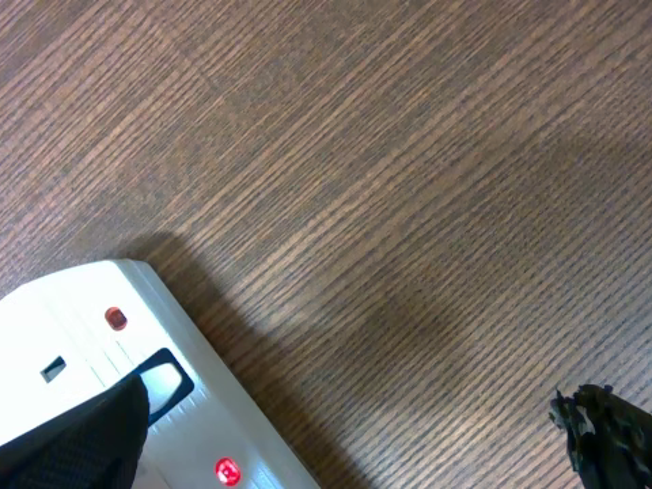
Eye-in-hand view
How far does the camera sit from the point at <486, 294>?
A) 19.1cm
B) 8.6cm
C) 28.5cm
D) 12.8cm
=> D
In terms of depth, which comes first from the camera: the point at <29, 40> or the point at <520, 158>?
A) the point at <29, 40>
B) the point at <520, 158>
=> B
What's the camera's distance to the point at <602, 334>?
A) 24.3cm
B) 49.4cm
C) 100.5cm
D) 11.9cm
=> D
